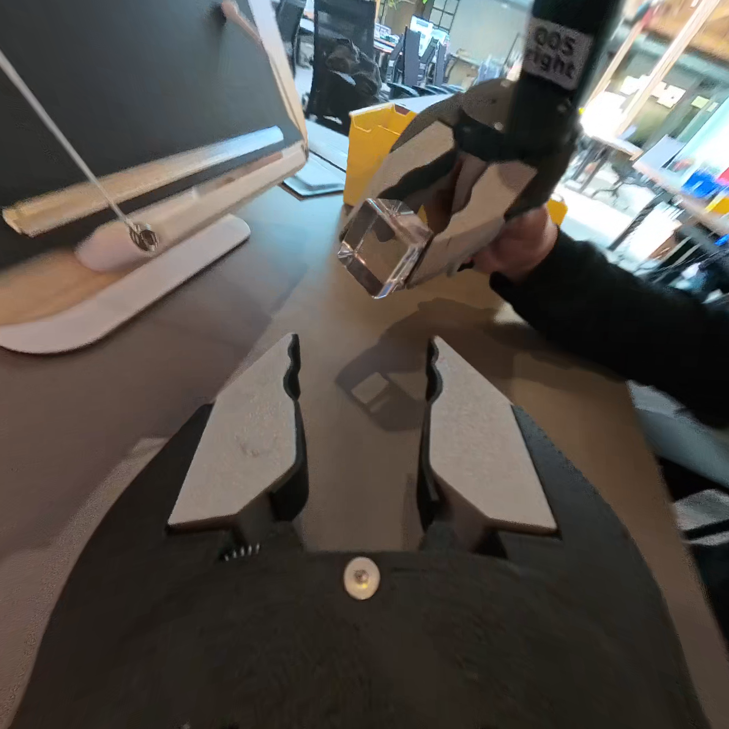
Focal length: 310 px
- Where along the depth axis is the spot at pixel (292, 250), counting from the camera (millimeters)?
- 326 millimeters
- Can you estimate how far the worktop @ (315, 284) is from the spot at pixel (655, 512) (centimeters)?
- 33.2 centimeters
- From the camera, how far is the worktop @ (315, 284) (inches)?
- 11.7 inches
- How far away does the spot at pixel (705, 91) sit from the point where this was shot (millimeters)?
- 4502 millimeters
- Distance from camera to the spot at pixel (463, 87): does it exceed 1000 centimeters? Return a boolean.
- false
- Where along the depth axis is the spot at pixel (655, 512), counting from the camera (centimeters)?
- 22.8 centimeters
